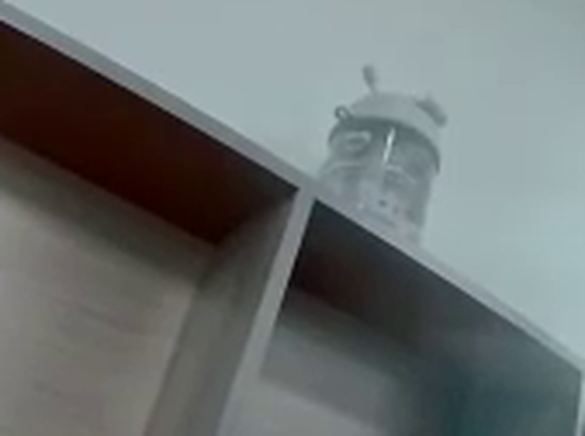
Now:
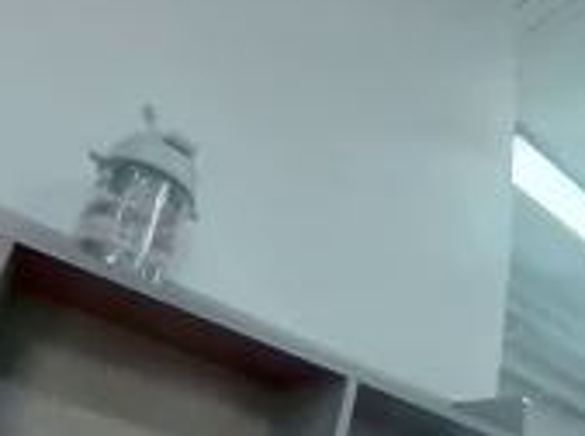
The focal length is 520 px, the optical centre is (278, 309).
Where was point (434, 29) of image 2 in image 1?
[562, 22]
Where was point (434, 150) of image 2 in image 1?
[573, 144]
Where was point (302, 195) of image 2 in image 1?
[478, 177]
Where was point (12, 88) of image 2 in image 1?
[203, 21]
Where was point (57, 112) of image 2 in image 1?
[253, 56]
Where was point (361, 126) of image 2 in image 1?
[518, 112]
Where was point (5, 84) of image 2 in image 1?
[196, 16]
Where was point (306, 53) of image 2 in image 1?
[468, 31]
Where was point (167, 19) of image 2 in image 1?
out of view
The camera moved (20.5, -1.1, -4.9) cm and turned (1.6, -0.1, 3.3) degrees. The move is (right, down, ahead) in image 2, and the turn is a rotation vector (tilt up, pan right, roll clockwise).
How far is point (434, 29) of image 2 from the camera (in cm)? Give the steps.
Same point in image 1: (562, 22)
Lens distortion: too large to triangulate
Estimated depth: about 89.2 cm
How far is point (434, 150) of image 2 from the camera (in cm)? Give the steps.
Same point in image 1: (573, 144)
Lens distortion: too large to triangulate
Estimated depth: about 80.4 cm
